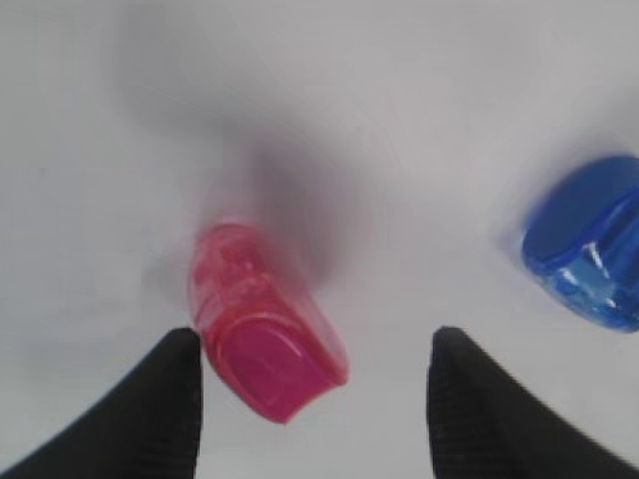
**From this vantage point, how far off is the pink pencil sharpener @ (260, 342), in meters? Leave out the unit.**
0.114

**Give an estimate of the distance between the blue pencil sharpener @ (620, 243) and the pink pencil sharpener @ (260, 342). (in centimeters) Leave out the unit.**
8.8

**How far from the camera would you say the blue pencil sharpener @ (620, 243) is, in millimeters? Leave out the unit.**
148

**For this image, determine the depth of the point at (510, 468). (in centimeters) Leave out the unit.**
8.0

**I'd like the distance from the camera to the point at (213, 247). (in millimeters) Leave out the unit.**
133

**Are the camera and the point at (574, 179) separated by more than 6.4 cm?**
Yes.

